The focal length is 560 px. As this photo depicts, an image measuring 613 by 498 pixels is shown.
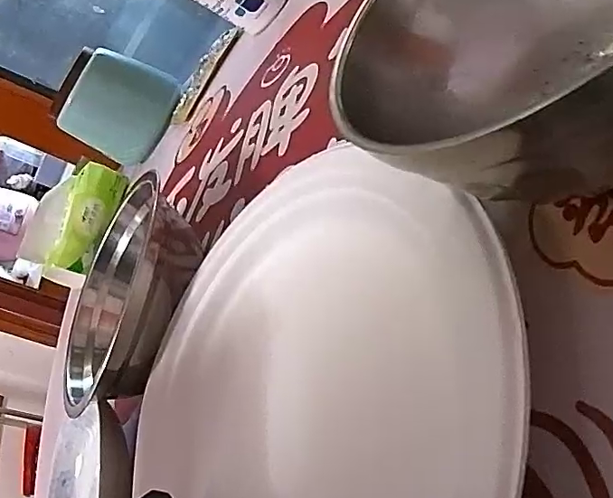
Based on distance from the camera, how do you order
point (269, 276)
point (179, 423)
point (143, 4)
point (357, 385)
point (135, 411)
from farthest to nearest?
point (143, 4) > point (135, 411) > point (179, 423) > point (269, 276) > point (357, 385)

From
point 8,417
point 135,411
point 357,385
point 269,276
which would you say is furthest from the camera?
point 8,417

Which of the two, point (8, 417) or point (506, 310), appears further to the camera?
point (8, 417)

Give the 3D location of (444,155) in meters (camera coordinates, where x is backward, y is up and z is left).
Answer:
(-0.103, 0.018, -0.025)

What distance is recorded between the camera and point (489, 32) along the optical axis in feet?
0.474

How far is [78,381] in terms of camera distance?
1.117 ft

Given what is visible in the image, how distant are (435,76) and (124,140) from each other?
533 millimetres

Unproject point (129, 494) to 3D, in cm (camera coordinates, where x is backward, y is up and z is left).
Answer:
(-28.4, -13.0, 10.8)

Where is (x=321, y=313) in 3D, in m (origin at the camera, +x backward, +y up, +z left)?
(-0.199, -0.023, -0.005)

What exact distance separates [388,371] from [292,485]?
57 millimetres

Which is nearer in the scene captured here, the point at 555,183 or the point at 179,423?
the point at 555,183

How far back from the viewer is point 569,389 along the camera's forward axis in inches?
4.58

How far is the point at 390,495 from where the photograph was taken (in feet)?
0.453

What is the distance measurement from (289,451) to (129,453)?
18.9 cm

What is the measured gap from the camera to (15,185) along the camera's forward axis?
159.2 centimetres

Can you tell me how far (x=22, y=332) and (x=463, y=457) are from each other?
1.496 metres

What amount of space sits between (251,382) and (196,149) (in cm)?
28.7

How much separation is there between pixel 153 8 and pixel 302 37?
32.9 centimetres

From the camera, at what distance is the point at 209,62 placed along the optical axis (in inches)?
21.76

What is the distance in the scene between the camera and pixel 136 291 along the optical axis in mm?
266

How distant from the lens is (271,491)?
18.7 cm

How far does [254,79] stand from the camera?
1.378ft

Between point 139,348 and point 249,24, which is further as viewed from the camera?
point 249,24
